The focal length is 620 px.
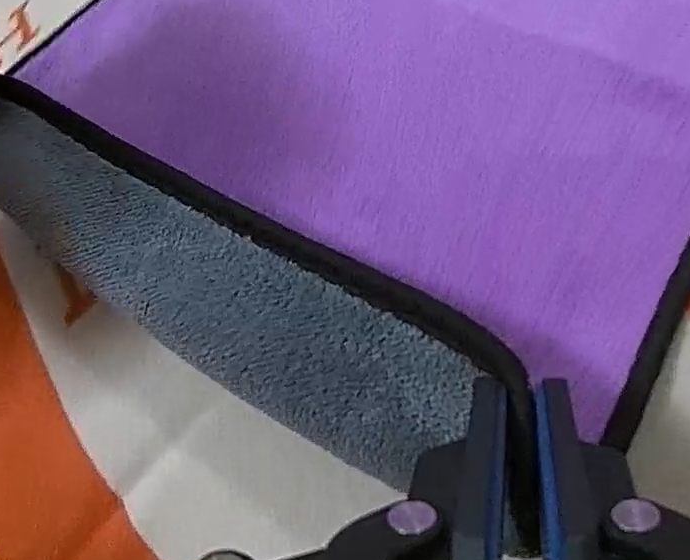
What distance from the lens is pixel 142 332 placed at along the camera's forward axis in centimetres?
20.7

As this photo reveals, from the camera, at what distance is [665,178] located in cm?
16.7

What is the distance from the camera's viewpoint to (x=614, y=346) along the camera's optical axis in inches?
6.19

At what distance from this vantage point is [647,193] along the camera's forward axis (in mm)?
167

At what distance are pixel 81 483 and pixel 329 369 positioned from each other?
0.121 meters

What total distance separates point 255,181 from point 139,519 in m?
0.120

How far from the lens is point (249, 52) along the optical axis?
0.230m

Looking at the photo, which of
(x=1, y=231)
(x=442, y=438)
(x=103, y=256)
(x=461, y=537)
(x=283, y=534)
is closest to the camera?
(x=461, y=537)

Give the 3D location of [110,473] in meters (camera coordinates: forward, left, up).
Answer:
(0.194, 0.084, -0.066)

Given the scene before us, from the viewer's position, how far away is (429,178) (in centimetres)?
19.0

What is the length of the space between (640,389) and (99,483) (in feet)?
0.584

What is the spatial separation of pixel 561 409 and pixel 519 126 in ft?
0.368

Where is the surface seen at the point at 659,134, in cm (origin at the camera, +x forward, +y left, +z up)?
(17.2, -9.8, 4.6)

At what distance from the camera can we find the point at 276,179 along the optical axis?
206 mm

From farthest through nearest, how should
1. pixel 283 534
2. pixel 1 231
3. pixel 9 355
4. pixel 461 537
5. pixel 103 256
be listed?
pixel 1 231, pixel 9 355, pixel 103 256, pixel 283 534, pixel 461 537

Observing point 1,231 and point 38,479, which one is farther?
point 1,231

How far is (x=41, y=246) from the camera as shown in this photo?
0.714ft

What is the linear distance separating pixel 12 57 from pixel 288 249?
0.247m

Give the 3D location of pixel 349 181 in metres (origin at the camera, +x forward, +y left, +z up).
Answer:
(0.198, -0.001, 0.032)

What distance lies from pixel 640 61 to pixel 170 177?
0.530 feet

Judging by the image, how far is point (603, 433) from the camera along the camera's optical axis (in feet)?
0.494

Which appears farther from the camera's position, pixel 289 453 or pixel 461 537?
pixel 289 453

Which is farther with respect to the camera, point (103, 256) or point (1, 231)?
point (1, 231)
